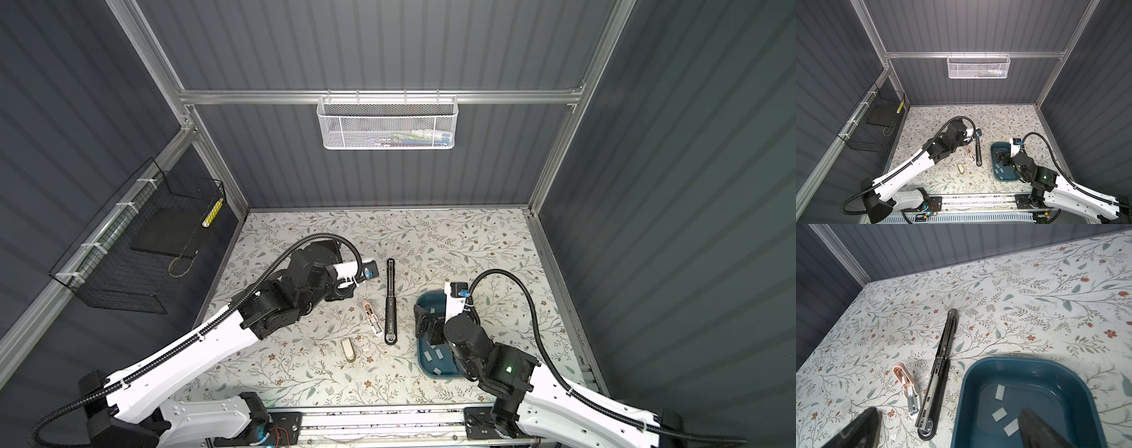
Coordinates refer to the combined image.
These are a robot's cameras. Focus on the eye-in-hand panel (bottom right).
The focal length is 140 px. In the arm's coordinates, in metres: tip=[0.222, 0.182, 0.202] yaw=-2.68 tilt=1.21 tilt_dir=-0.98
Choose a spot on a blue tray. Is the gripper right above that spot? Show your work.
Blue tray: pixel (971, 403)
Going straight down, the gripper lands at: (987, 446)
Gap right in the picture ≈ -0.014 m
Gap up in the picture ≈ 0.054 m
Picture right, in the arm's axes = (cos(yaw), sin(yaw)) = (cos(-2.68), sin(-2.68)) = (-0.895, -0.445)
Picture up, in the arm's axes = (-sin(yaw), cos(yaw)) = (0.445, -0.895)
Move = gap right · picture right + gap up · picture up = -0.014 · (-0.895, -0.445) + 0.054 · (0.445, -0.895) = (0.037, -0.042) m
Goal = tip + move = (0.222, 0.182) + (0.037, -0.042) = (0.259, 0.140) m
Distance to move = √(0.037² + (-0.042)²) = 0.056 m
Lined up (within 0.02 m)? 0.056 ≥ 0.02, so no
